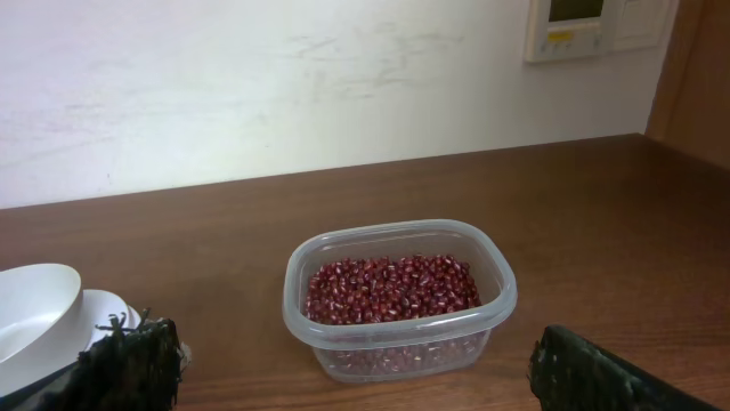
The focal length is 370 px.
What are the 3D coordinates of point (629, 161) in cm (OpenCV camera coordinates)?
(41.6, -6.8, 57.1)

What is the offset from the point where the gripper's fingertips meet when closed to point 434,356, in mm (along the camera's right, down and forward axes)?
(51, 71, 163)

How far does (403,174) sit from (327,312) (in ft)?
1.180

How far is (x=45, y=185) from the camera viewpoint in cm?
59.0

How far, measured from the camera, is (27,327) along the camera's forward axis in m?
0.293

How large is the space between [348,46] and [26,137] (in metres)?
0.504

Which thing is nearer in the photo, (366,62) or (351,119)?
(366,62)

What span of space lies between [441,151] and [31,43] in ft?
2.025

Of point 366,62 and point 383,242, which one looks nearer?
point 383,242

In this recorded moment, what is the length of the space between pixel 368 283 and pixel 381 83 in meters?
0.379

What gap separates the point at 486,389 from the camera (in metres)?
0.263

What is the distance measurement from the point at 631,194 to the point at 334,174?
0.422m

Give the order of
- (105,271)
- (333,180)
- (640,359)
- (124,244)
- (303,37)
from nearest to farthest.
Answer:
(640,359) < (105,271) < (124,244) < (303,37) < (333,180)

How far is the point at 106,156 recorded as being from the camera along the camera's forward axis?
58.1 centimetres

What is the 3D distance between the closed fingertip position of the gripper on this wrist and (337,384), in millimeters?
207

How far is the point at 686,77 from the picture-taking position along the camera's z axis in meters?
0.593

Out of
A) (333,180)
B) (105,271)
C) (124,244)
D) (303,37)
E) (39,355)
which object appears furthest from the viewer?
(333,180)

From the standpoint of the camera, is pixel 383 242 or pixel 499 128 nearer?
pixel 383 242

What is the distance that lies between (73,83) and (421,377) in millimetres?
605

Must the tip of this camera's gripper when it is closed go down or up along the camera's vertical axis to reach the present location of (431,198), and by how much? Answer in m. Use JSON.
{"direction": "up", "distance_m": 0.045}

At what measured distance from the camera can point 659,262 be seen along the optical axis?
36.5cm

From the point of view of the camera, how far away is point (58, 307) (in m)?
0.298

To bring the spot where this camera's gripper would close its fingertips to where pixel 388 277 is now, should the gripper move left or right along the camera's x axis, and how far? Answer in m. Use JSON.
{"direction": "right", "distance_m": 0.022}

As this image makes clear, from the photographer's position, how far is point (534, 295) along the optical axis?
0.339 metres

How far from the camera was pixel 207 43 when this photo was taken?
52.2 cm

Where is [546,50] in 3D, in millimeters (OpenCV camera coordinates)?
(286, -238, 567)

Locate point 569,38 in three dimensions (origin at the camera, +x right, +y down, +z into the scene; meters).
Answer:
(0.318, -0.255, 0.561)
